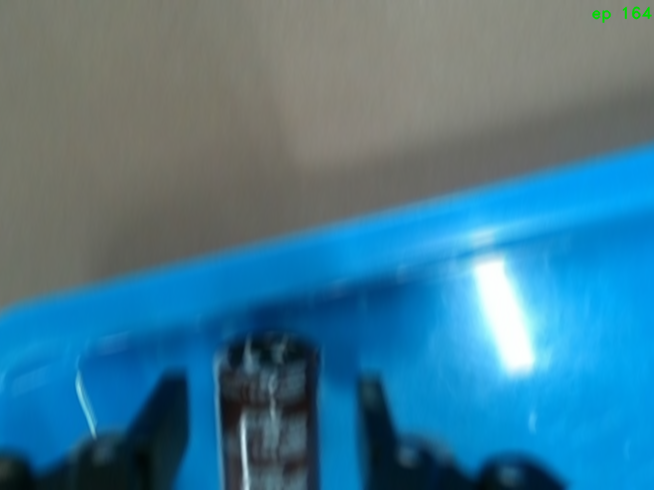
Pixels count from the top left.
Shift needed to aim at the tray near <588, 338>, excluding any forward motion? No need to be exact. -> 0.09 m to the right, then 0.03 m up
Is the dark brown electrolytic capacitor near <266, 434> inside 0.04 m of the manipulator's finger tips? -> yes
